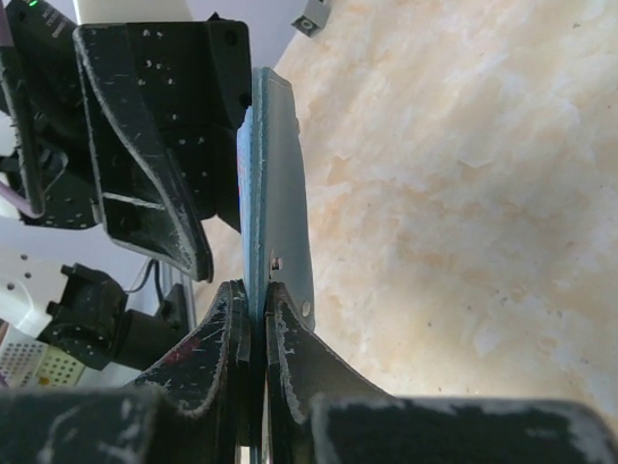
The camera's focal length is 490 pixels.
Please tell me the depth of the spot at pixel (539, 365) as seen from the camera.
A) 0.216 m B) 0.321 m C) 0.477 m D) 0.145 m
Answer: A
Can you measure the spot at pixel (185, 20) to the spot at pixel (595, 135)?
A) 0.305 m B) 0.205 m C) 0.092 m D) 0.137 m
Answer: B
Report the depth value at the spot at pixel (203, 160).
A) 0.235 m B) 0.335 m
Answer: A
